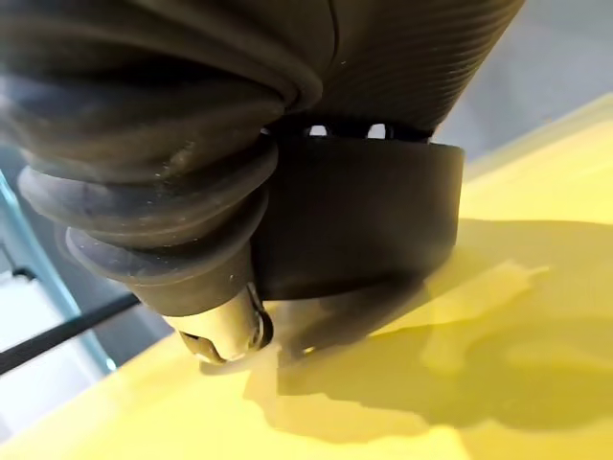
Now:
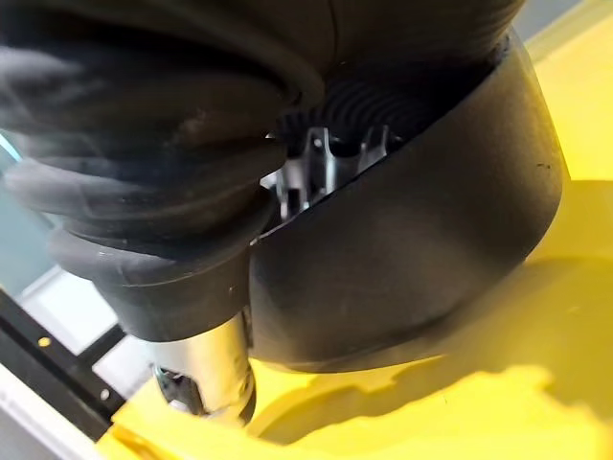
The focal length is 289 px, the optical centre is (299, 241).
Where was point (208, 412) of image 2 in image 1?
on the gripper
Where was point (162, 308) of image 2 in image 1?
on the gripper
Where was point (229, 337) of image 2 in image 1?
on the gripper
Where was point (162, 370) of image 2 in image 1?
on the gripper
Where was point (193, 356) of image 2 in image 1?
on the gripper
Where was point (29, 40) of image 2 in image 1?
on the gripper
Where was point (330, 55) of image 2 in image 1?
on the gripper
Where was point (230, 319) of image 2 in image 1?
on the gripper
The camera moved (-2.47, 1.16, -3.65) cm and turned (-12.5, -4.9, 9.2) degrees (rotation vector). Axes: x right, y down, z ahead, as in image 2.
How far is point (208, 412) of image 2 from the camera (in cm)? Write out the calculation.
Match in image 1: it moves with the camera, so can't triangulate
Depth by eye ≈ 8.7 cm
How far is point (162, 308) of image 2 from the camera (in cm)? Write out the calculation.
Match in image 1: it moves with the camera, so can't triangulate
Depth by eye ≈ 6.2 cm
